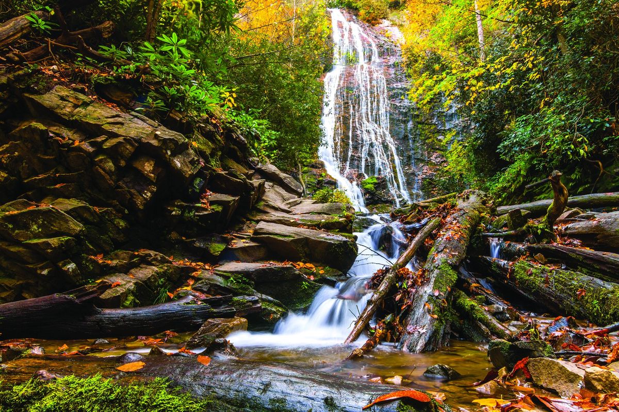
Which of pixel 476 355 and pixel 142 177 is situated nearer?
pixel 476 355

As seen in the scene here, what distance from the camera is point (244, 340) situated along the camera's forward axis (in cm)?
408

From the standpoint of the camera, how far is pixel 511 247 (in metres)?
5.57

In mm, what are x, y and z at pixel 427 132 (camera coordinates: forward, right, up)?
(19641, 8271, 5172)

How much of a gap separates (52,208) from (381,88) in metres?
23.1

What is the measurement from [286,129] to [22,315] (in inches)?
417

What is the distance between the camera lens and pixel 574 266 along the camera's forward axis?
4.34m

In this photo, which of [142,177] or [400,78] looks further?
[400,78]

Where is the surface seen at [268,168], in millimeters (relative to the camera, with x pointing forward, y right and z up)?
(9484, -1384, 1279)

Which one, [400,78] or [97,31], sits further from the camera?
[400,78]

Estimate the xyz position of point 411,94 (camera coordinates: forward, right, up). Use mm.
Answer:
(12430, 4527, 4938)

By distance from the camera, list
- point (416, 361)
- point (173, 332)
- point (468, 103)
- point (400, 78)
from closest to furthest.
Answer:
point (416, 361) < point (173, 332) < point (468, 103) < point (400, 78)

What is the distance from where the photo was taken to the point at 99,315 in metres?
3.33

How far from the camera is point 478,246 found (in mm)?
6098

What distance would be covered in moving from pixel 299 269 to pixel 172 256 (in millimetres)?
2499

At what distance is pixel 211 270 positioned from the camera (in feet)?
17.5

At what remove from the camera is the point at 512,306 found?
4645 millimetres

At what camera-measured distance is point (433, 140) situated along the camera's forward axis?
19.2 meters

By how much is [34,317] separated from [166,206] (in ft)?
8.72

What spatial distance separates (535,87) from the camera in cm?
861

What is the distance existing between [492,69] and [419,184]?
26.8ft

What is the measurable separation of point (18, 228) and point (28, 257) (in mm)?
436

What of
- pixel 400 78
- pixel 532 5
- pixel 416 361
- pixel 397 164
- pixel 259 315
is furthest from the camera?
pixel 400 78
